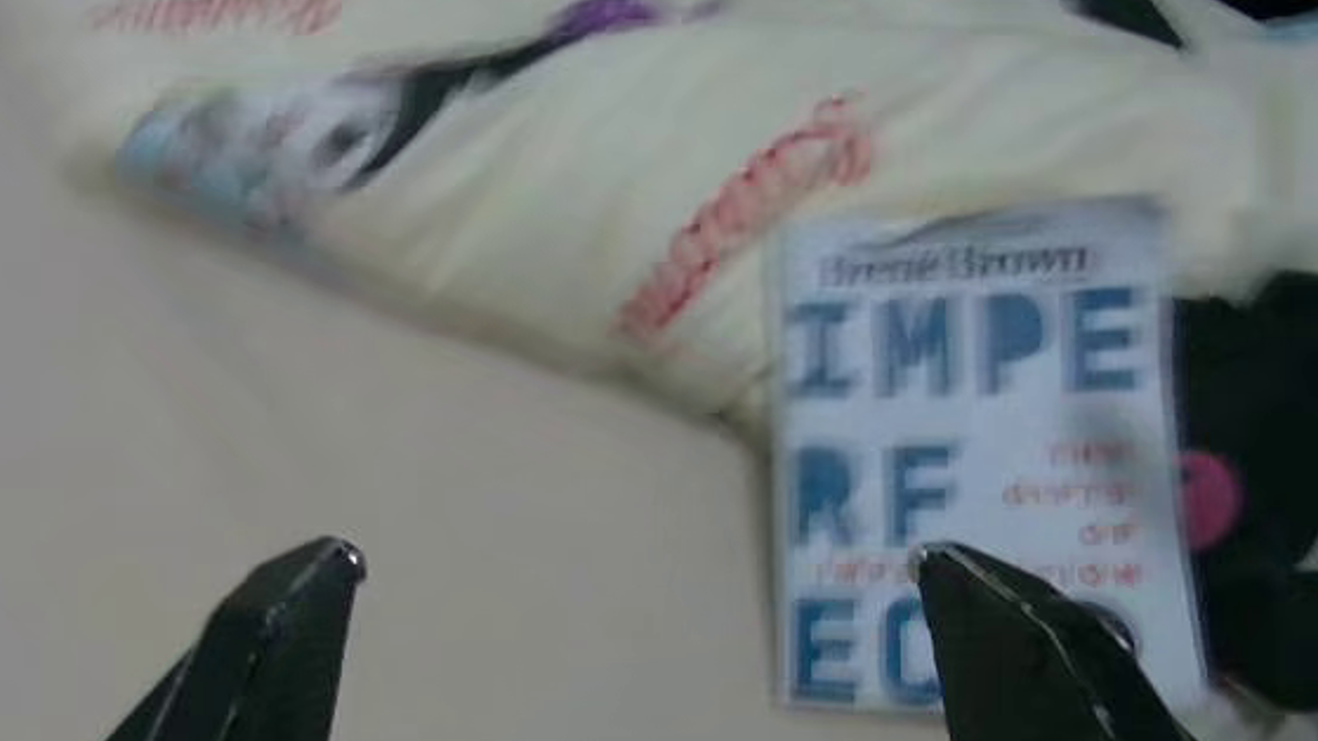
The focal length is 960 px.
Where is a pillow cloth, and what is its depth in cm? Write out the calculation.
Location: (529, 107)
Edge pixels: (74, 158), (1272, 158)
Span in pixels = 1272 - 74 = 1198 px
Actual span ≈ 65.4 cm
Depth = focal length · actual span / span in pixels = 960 · 65.4 / 1198 = 52.4 cm
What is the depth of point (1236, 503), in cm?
37.6
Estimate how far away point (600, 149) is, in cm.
47.7
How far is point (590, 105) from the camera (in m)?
0.48
